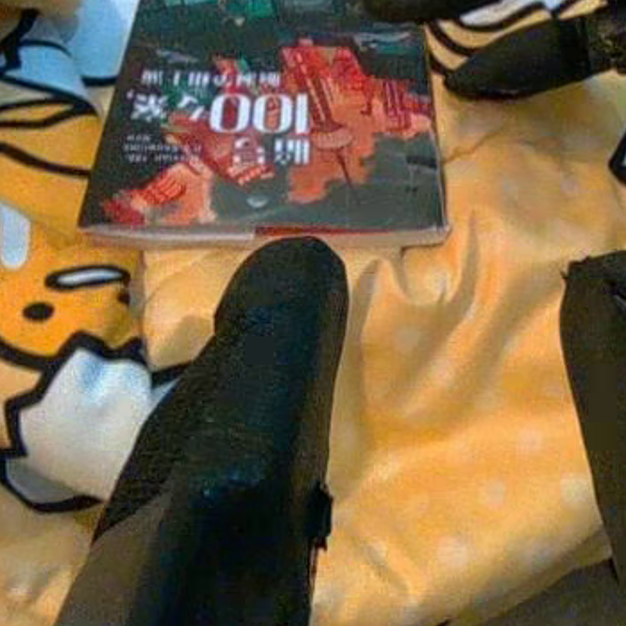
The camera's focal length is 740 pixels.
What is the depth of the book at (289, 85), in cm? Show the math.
True size ≈ 13.8 cm
Endpoints: (116, 87), (431, 85)
Size in pixels = √((431 − 116)² + (87 − 85)²) = 315 px
Depth = focal length × true size / size in pixels = 740 × 13.8 / 315 = 32.4 cm
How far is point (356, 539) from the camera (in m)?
0.263
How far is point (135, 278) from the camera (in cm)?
26.5
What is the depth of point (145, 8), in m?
0.357
